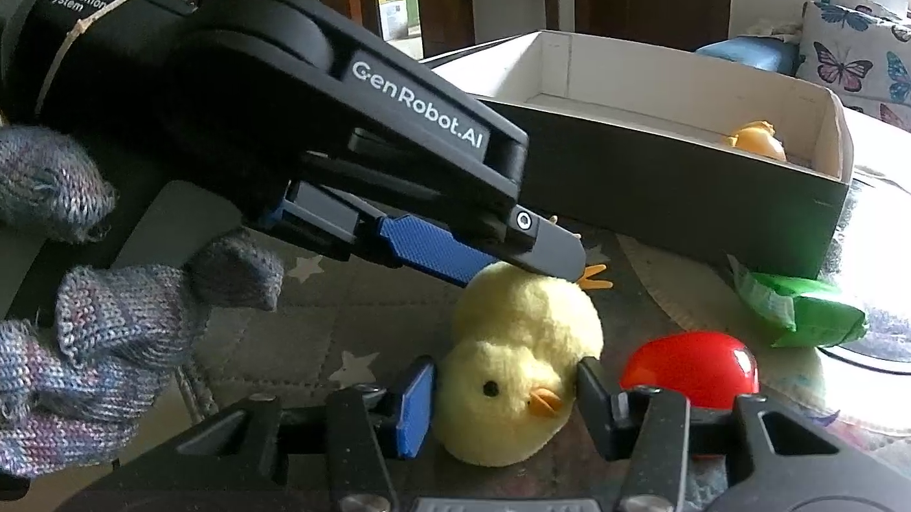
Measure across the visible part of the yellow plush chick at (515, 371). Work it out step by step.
True size ≈ 6.1 cm
Edge pixels: (486, 467), (545, 275)
Size in the image = √((545 − 486)² + (467 − 275)²) = 201 px
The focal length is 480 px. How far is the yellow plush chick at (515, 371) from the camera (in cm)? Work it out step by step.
Depth = focal length × true size / size in the image = 480 × 6.1 / 201 = 14.6 cm
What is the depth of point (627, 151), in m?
0.244
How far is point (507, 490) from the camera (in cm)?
15.7
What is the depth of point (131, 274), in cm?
8.7
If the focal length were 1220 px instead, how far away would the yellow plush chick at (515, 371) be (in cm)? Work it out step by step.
Depth = focal length × true size / size in the image = 1220 × 6.1 / 201 = 37.0 cm
